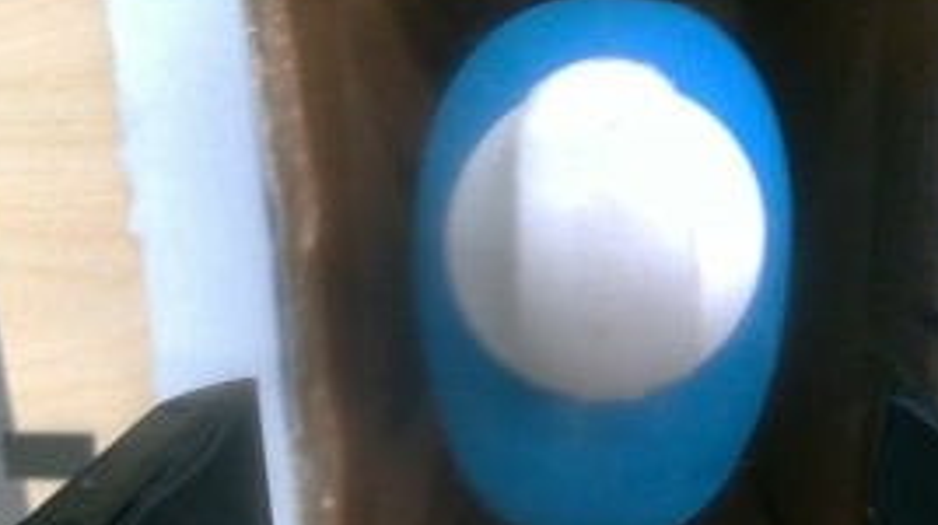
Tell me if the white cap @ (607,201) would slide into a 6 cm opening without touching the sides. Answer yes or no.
yes
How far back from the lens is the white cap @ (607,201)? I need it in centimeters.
Somewhere near 7.3 cm.
